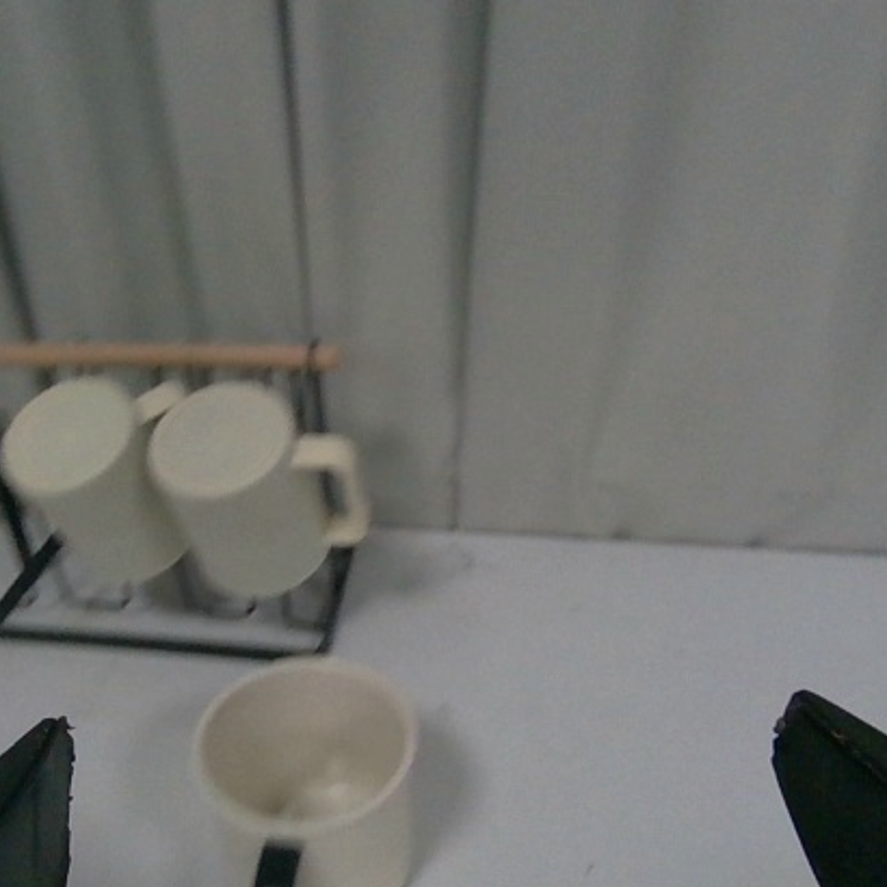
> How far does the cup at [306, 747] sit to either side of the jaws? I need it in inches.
0.6 in left
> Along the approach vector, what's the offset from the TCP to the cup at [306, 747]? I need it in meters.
0.240 m
